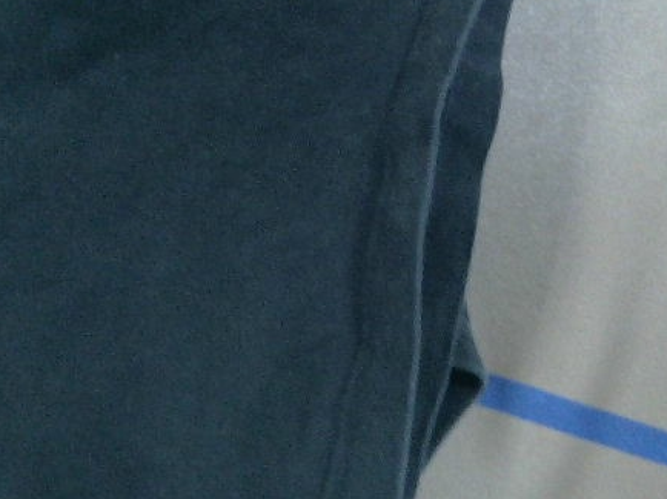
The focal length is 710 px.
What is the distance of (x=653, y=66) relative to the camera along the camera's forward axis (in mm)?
209

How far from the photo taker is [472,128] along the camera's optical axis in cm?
19.3

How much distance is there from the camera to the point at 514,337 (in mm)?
204

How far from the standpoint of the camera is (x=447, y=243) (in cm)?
19.1

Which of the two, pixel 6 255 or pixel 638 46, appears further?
pixel 638 46

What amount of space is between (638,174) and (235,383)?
130mm

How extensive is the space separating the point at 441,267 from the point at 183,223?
0.231ft

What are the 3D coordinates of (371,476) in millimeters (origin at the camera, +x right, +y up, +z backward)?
(10, -60, -186)

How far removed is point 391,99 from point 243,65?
41 mm

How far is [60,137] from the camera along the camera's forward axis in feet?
0.625

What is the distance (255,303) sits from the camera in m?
0.191

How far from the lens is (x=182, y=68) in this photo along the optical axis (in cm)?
19.4

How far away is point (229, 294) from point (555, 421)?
10.1 centimetres

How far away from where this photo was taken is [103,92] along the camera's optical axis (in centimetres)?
19.2

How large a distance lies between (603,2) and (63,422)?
192 mm

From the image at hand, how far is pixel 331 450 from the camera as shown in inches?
7.40

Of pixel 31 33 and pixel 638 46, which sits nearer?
pixel 31 33

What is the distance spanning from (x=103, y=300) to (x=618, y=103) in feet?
0.511

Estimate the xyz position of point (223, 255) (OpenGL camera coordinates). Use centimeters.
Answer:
(-3.0, -0.2, -19.1)

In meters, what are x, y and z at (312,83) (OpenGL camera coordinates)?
(-0.006, 0.045, -0.195)
